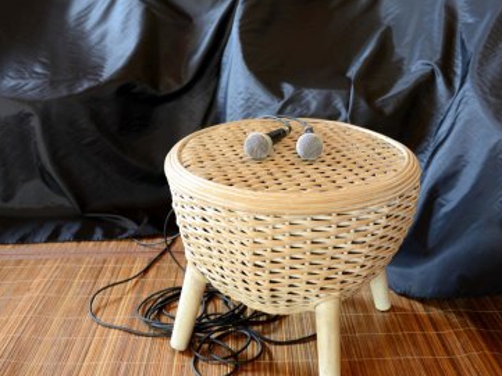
The span of the woven rattan lid along its longest direction is forty-four centimetres.
The stool leg seen at (328, 347) lies at roughly one hundred ten centimetres from the camera.
Of the wicker stool and the black cable, the camera is farther from the black cable.
Along the camera's viewing axis, the woven rattan lid is one hundred seven centimetres out.
